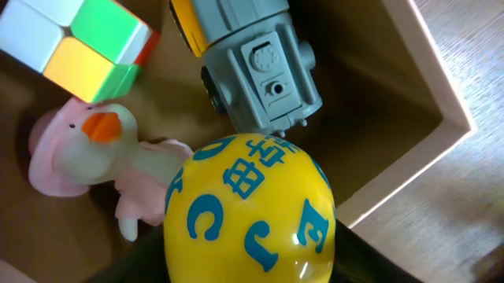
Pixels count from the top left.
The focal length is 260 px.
jaw alignment to the pink duck: 8.9cm left, 0.8cm up.
the colour cube forward offset from the fingertips along the approach axis: 5.8cm.
left-right and up-down from the gripper's centerline to the yellow ball: 0.0cm left, 2.7cm up.
distance, fingertips to the grey toy car: 7.0cm.
required vertical end effector shift to the colour cube, wrist frame: 6.3cm up.
the pink duck approach-axis distance ahead of gripper: 5.0cm.
